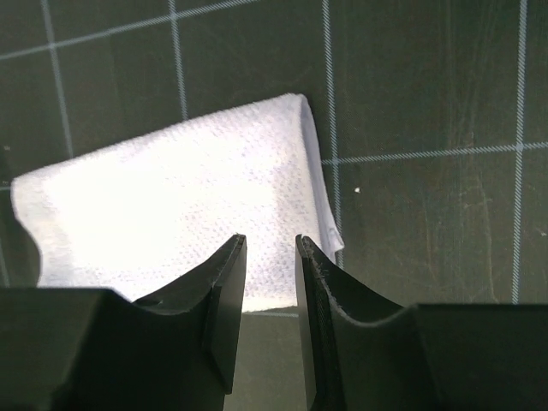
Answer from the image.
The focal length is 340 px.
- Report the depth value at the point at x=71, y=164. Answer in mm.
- 246 mm.
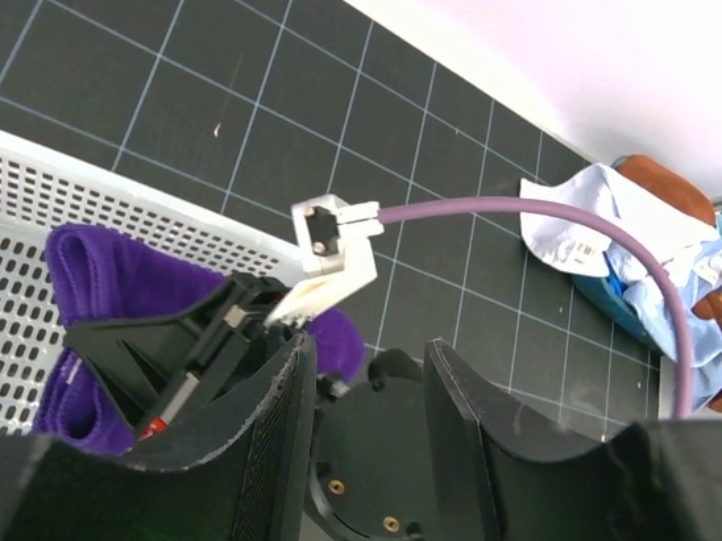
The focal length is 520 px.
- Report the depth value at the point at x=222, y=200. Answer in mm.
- 529 mm.
